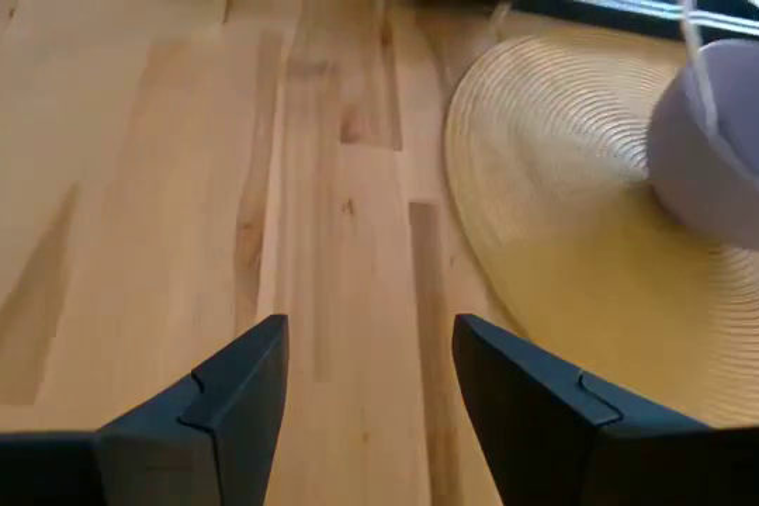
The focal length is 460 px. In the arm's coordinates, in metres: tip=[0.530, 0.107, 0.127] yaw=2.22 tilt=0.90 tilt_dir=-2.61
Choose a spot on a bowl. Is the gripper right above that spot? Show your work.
Bowl: at (727, 155)
Going straight down, the gripper lands at: (320, 426)
Error right in the picture: about 0.214 m
Error up in the picture: about 0.134 m
Picture right, in the arm's axes = (cos(yaw), sin(yaw)) = (cos(2.22), sin(2.22)) = (-0.605, 0.797)
Picture up, in the arm's axes = (-sin(yaw), cos(yaw)) = (-0.797, -0.605)
Move = error right * picture right + error up * picture up = 0.214 * (-0.605, 0.797) + 0.134 * (-0.797, -0.605) = (-0.236, 0.089) m
Goal = tip + move = (0.530, 0.107) + (-0.236, 0.089) = (0.294, 0.196) m
Distance to move = sqrt((-0.236)^2 + 0.089^2) = 0.252 m
Lined up (within 0.02 m)? 0.252 >= 0.02, so no
